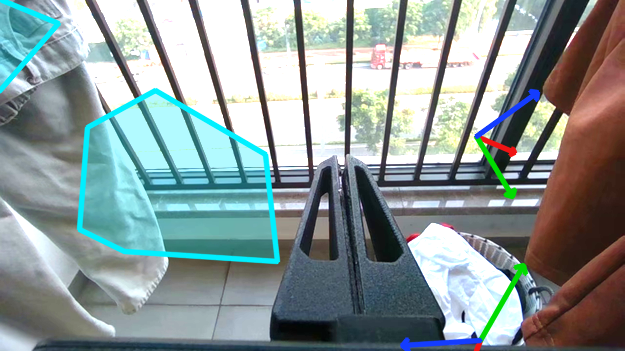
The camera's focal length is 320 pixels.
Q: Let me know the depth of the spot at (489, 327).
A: 67.3 centimetres
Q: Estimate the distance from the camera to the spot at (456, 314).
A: 69.4 centimetres
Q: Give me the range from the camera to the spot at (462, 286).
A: 70.7 centimetres
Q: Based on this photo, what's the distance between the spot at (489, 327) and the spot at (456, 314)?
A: 6.7 centimetres
